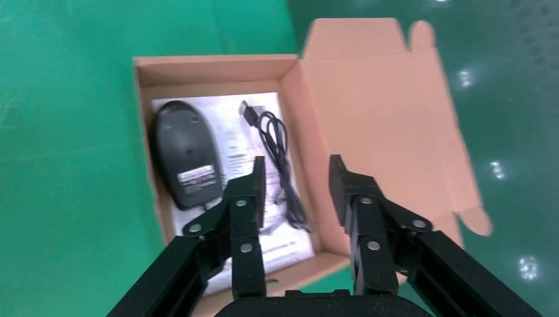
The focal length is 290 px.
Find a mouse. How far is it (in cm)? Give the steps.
Pixel: (183, 144)
Edges: (169, 102), (201, 205)
Size in the image = √((201 − 169)² + (205 − 102)²) = 108 px
True size ≈ 10.8 cm
Distance from the camera = focal length × true size ÷ size in the image = 290 × 10.8 ÷ 108 = 29.0 cm
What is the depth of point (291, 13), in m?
0.42
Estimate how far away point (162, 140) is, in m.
0.28
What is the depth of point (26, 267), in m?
0.24
